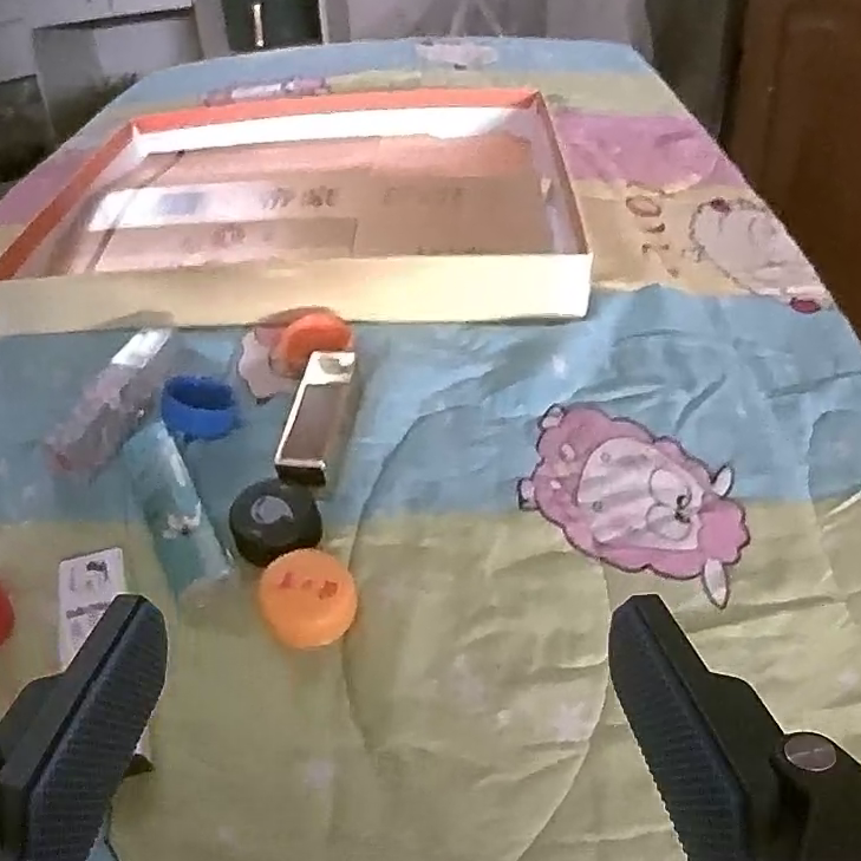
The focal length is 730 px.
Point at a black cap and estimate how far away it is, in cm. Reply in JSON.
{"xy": [274, 523], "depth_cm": 22.9}
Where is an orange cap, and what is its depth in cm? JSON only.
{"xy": [306, 604], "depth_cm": 20.7}
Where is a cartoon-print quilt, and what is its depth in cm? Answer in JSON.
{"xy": [524, 666], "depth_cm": 19.7}
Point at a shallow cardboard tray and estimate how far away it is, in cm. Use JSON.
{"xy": [289, 299], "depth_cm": 31.9}
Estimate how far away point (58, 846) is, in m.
0.067
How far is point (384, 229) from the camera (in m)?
0.378
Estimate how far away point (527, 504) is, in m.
0.241
